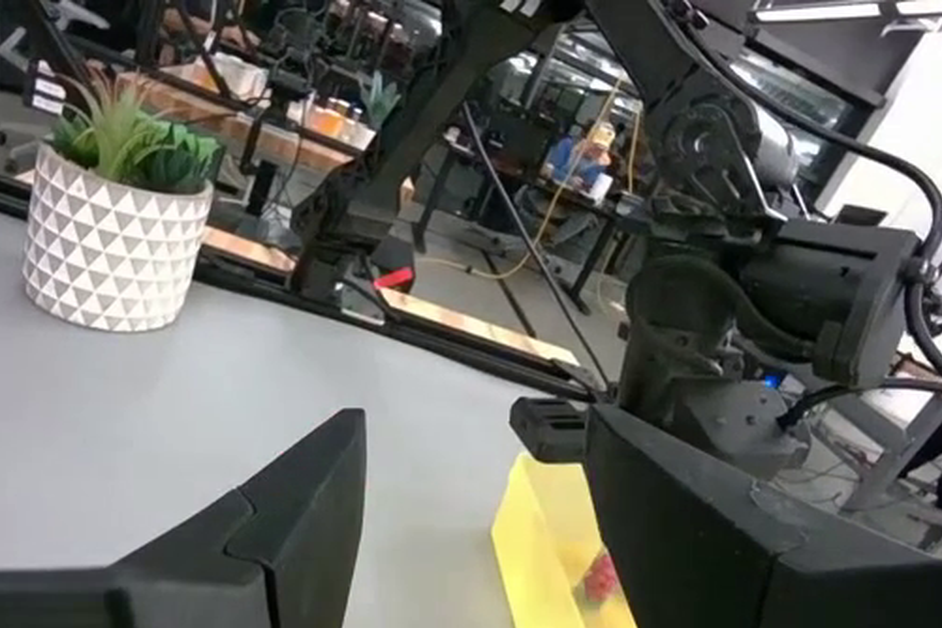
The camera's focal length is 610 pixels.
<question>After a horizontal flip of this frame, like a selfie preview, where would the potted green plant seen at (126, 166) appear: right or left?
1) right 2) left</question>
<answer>1</answer>
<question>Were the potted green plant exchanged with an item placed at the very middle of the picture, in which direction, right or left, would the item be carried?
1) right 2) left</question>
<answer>2</answer>
